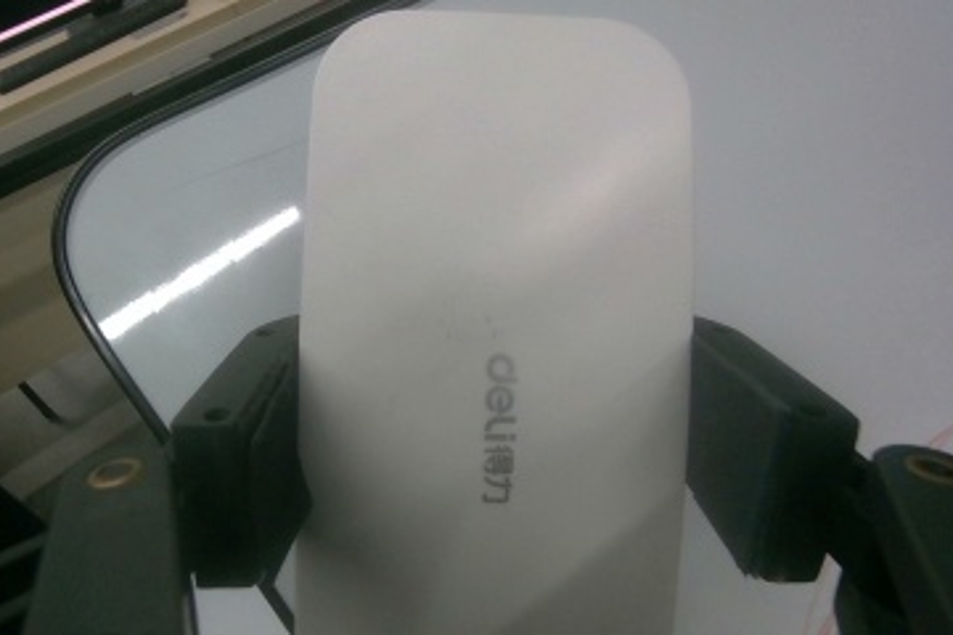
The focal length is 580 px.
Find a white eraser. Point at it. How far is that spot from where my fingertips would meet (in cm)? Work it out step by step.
Where the fingertips would meet: pixel (480, 356), depth ≈ 11.4 cm
White eraser: pixel (496, 332), depth ≈ 8.2 cm
Ahead = object depth - fingertip depth = 8.2 - 11.4 = -3.2 cm
Right of the fingertips ≈ 0.0 cm
Down from the fingertips ≈ -0.5 cm
Distance = sqrt(ahead^2 + right^2 + down^2) = sqrt((-3.2)^2 + 0.0^2 + (-0.5)^2) = 3.2 cm
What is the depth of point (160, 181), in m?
0.139
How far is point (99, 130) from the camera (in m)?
0.881
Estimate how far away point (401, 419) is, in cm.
8.1
